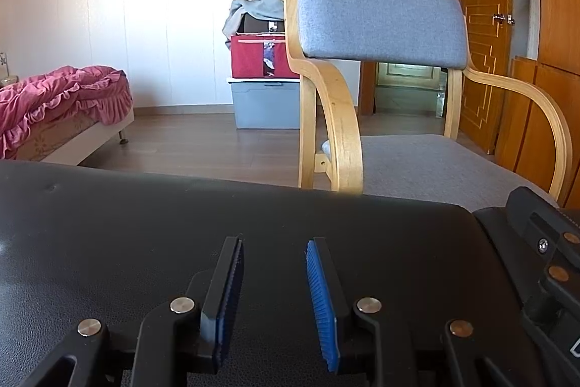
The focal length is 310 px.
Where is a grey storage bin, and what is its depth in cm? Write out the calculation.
Position in the image: (263, 103)
Edges: (264, 78), (264, 128)
Size in pixels = 128 - 78 = 50 px
Actual size ≈ 33.5 cm
Distance from the camera = focal length · actual size / size in pixels = 310 · 33.5 / 50 = 207.7 cm
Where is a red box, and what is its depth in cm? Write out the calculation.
Position in the image: (257, 55)
Edges: (264, 34), (264, 77)
Size in pixels = 77 - 34 = 43 px
Actual size ≈ 26.7 cm
Distance from the camera = focal length · actual size / size in pixels = 310 · 26.7 / 43 = 192.5 cm
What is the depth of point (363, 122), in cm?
222.3
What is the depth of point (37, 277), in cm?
19.2
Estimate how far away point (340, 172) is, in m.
0.349
